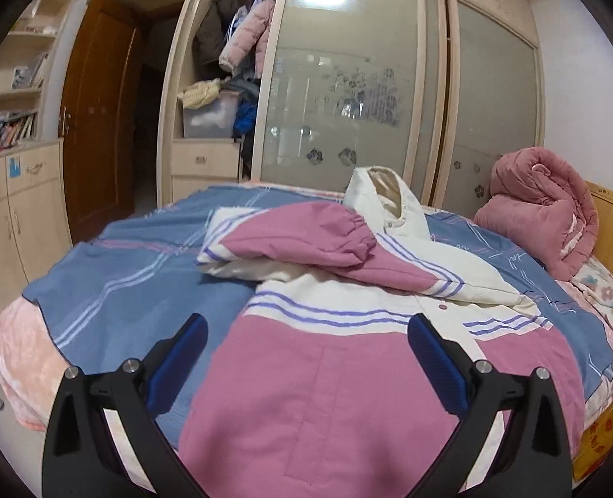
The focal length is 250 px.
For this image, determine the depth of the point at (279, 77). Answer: 98.8 centimetres
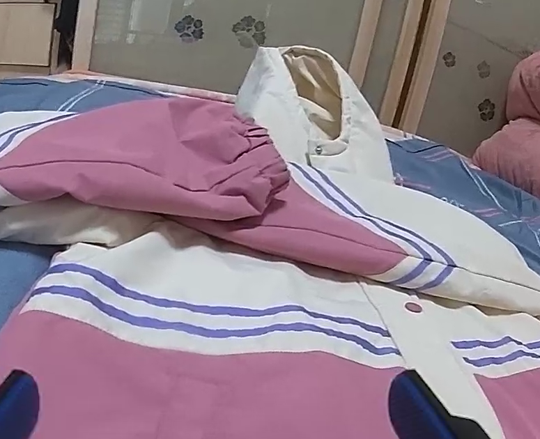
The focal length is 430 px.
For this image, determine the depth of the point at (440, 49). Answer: 119.6 centimetres
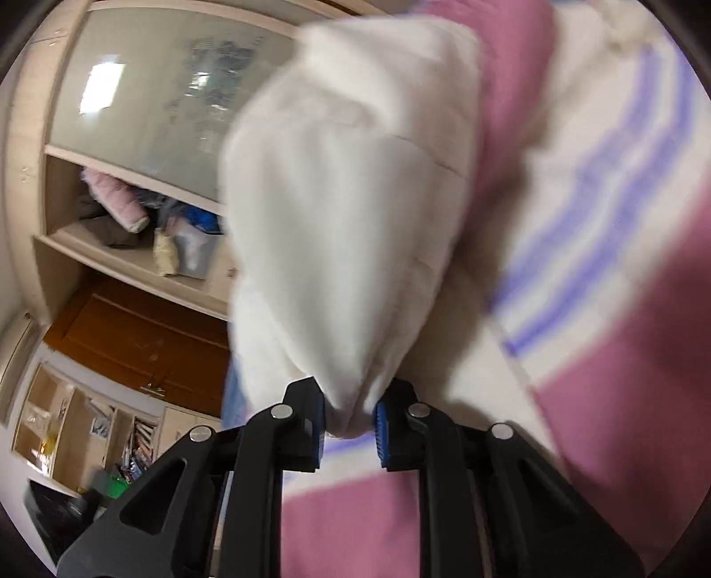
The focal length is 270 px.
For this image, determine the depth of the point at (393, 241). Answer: 8.5 centimetres
